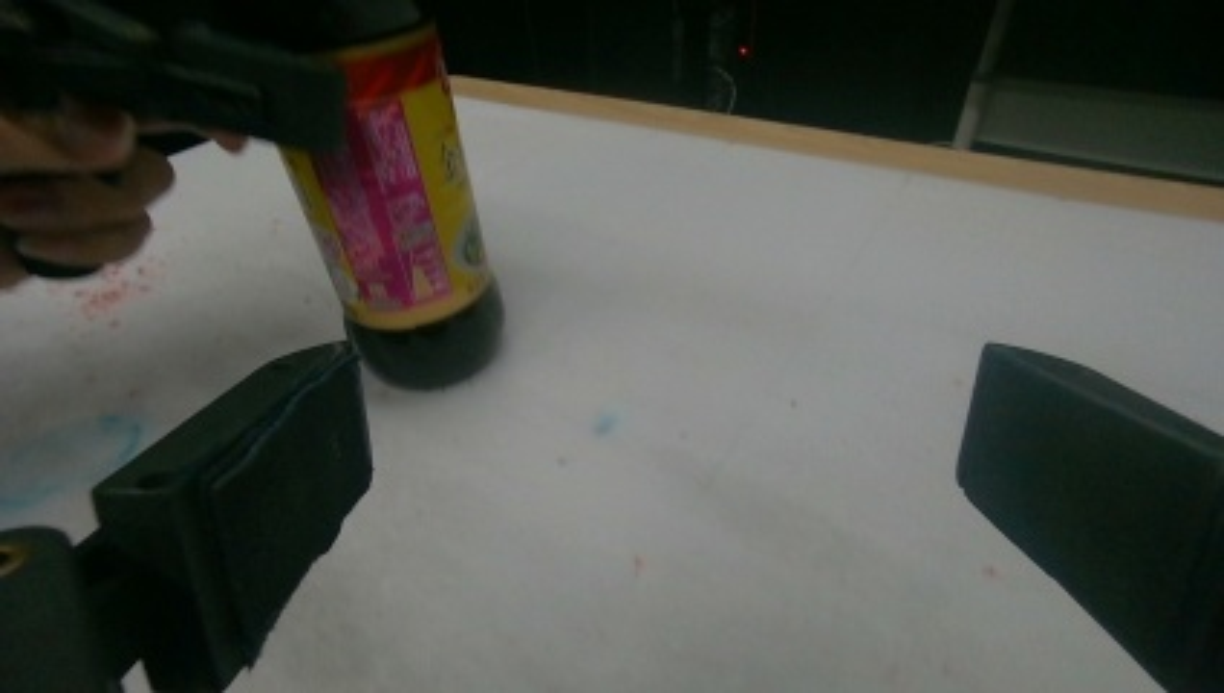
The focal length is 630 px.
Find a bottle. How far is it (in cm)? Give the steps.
Position in the image: (411, 203)
Edge pixels: (304, 209), (464, 160)
Span in pixels = √((464 - 304)² + (209 - 160)²) = 167 px
Actual span ≈ 5.6 cm
Distance = focal length · actual span / span in pixels = 630 · 5.6 / 167 = 21.1 cm
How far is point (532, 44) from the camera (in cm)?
144.3
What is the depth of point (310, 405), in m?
0.074
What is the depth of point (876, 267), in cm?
30.9
